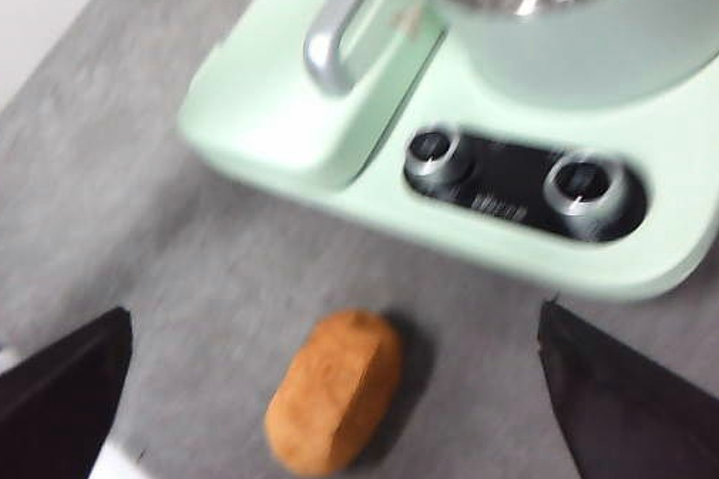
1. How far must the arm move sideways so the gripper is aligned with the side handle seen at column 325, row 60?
left: 0.6 centimetres
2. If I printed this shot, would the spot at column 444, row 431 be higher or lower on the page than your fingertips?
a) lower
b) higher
a)
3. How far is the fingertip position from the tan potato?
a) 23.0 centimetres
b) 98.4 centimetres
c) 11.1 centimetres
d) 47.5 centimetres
a)
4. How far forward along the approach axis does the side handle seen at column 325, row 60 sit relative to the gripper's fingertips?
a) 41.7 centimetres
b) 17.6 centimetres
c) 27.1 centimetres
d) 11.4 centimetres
c)
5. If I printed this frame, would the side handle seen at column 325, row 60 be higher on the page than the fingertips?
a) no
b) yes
b)
